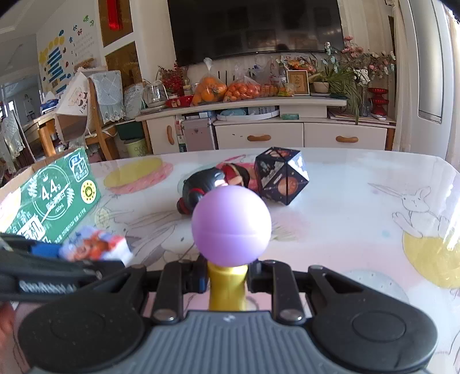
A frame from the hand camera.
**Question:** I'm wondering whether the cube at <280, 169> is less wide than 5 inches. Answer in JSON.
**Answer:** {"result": true}

